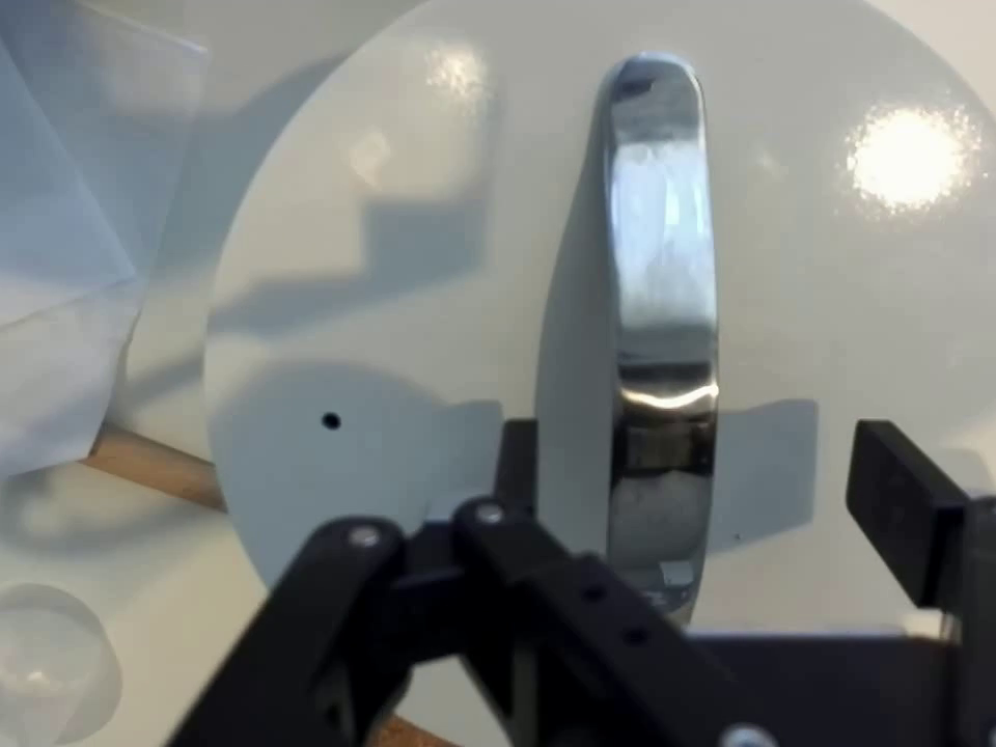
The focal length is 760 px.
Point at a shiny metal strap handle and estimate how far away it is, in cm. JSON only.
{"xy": [656, 169], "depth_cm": 15.2}
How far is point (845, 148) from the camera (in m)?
0.167
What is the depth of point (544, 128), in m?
0.165
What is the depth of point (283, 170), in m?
0.166
